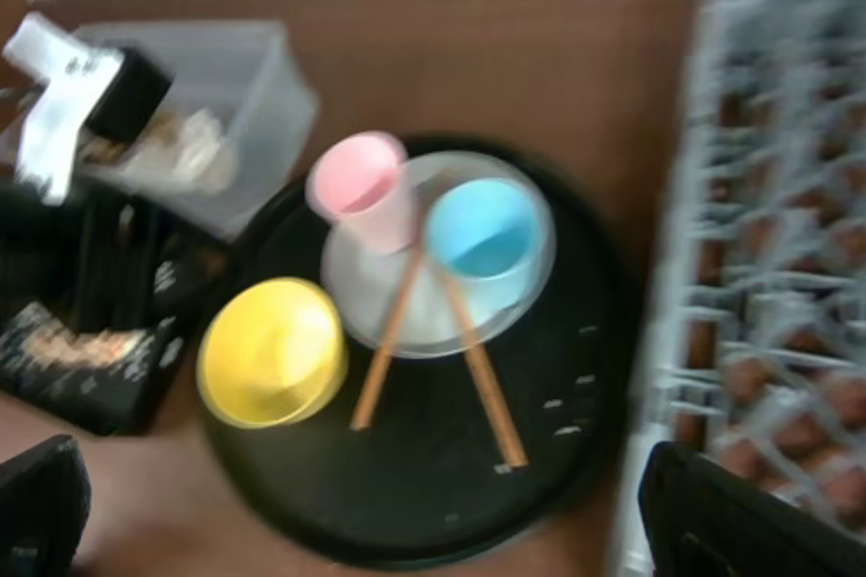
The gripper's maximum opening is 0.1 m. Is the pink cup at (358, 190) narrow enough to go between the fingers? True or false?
True

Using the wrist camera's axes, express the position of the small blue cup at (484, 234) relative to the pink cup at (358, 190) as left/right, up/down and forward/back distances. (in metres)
0.10 m to the right / 0.04 m down / 0.05 m back

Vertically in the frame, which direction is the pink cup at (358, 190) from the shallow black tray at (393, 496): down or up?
Up

